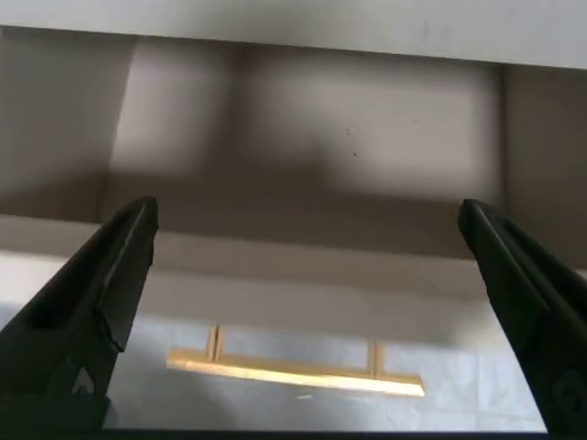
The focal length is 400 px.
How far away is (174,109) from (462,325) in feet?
0.942

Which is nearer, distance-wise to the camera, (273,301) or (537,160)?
(273,301)

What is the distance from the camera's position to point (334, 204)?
33.7cm

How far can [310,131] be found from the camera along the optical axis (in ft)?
1.127

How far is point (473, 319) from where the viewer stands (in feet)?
0.543

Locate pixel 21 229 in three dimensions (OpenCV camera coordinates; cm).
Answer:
(-12.2, 0.4, 17.5)

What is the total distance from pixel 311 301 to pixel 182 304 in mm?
54

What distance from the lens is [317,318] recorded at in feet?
0.549

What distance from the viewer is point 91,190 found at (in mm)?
310

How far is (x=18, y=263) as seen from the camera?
165mm

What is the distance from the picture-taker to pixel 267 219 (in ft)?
1.102

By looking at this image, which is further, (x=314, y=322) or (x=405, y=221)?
(x=405, y=221)

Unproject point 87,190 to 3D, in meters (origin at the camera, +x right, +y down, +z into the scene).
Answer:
(-0.160, -0.023, 0.303)

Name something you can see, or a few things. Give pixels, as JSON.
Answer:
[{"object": "gold handle", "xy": [296, 366]}]

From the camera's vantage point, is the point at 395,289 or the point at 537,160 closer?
the point at 395,289

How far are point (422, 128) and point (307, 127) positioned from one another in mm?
98

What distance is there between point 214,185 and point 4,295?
0.632 feet

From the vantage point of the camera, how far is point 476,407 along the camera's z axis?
654mm
